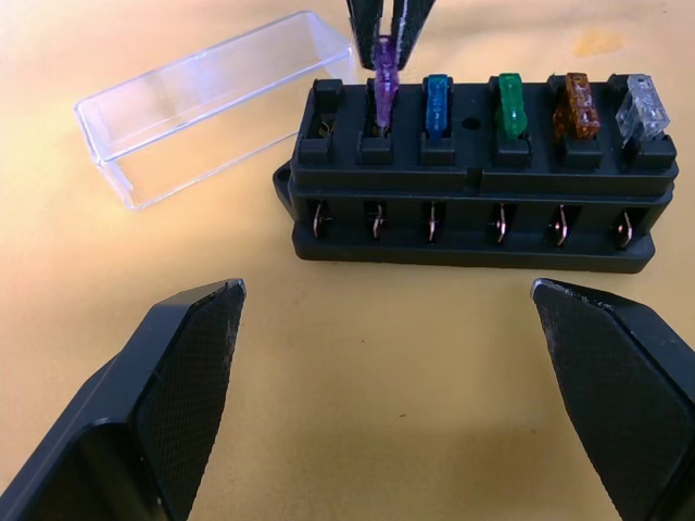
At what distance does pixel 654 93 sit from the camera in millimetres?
98

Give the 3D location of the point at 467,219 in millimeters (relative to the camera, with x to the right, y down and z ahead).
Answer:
(32, -10, 111)

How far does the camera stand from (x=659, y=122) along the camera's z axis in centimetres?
9.3

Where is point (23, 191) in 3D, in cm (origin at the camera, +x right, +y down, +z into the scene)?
(-11.8, -2.4, 15.5)

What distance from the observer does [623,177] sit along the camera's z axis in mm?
95

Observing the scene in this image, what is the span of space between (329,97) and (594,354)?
89 millimetres

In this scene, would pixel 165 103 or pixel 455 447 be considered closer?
pixel 455 447

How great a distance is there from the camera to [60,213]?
0.483 ft

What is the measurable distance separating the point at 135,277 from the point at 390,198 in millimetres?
81

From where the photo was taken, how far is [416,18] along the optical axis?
0.312ft

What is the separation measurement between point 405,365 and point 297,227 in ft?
0.158

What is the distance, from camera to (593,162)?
0.314 feet

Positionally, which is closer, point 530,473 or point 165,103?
point 530,473

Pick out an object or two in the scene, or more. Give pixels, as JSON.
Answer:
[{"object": "clear cover", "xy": [212, 103]}]

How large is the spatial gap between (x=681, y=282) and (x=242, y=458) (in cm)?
12.0

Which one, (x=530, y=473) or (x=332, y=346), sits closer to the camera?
(x=530, y=473)

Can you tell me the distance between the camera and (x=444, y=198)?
10.5 centimetres

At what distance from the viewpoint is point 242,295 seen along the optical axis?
97mm
